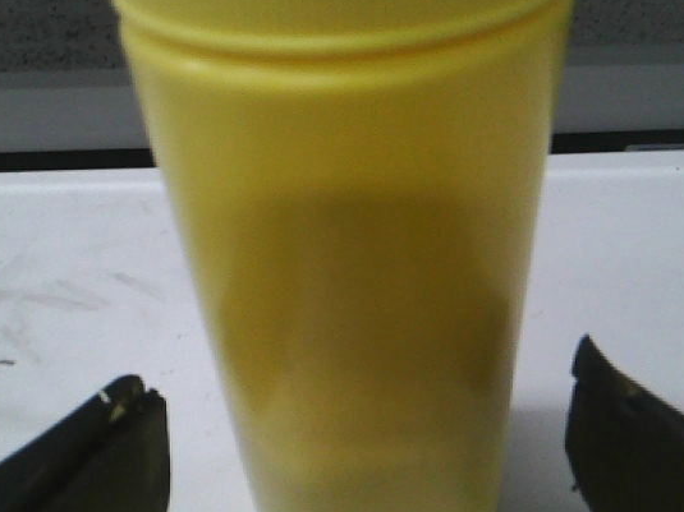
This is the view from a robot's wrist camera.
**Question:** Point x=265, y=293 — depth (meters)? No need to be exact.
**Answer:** 0.09 m

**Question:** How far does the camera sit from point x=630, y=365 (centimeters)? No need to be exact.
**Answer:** 21 cm

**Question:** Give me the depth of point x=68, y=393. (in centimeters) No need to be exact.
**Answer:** 22 cm

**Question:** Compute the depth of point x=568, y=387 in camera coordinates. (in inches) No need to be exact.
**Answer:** 8 in

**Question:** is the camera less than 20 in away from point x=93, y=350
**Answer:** yep

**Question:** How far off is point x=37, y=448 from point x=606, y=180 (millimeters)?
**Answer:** 280 mm

